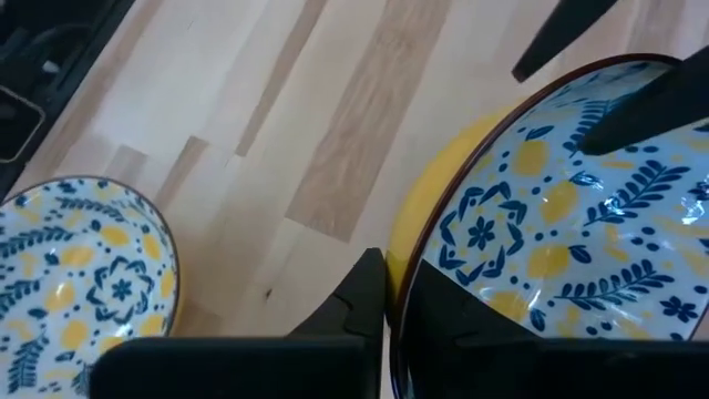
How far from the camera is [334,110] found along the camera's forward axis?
10.08 inches

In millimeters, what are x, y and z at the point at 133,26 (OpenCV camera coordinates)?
(-176, -136, 274)

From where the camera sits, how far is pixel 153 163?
0.816 feet

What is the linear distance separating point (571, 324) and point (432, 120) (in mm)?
159

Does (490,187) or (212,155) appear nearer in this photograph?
(490,187)

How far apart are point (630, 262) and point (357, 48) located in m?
0.218

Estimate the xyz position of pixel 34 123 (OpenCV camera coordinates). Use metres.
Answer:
(-0.224, -0.054, 0.244)

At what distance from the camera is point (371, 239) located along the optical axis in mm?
235

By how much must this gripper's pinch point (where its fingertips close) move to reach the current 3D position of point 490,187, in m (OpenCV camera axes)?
(0.033, -0.024, 0.013)

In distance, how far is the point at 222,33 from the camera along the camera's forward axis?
0.891ft

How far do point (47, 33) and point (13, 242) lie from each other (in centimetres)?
15.1

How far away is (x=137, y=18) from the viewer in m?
0.276

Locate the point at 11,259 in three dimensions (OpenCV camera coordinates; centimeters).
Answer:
(-19.4, 3.2, 19.7)

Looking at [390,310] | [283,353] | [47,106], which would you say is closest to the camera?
[283,353]

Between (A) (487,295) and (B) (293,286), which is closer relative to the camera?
(A) (487,295)

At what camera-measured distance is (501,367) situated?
4.3 centimetres

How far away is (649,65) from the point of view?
9.1 centimetres

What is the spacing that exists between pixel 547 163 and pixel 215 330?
207 mm

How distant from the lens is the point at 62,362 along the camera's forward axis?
0.197 meters

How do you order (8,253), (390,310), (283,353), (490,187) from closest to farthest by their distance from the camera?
(283,353) < (390,310) < (490,187) < (8,253)

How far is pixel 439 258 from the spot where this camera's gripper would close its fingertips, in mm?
19

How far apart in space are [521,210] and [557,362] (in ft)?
0.339

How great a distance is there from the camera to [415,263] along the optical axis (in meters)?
0.079

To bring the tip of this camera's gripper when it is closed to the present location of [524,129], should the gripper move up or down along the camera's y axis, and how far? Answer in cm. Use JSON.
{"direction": "up", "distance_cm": 4.2}

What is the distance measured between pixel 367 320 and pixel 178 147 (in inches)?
9.27

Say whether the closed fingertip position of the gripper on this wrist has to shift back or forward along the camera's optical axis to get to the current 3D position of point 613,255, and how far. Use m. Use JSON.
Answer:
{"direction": "forward", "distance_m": 0.025}

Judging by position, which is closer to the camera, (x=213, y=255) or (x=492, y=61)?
(x=213, y=255)
